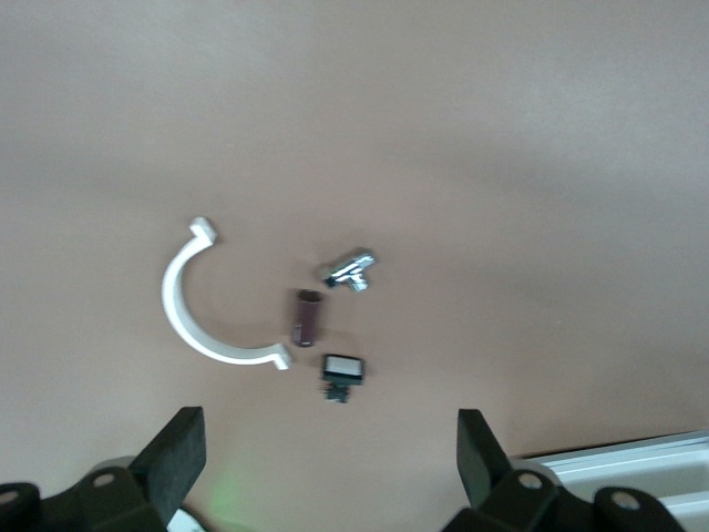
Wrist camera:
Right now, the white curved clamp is 37.6 cm from the gripper tips.
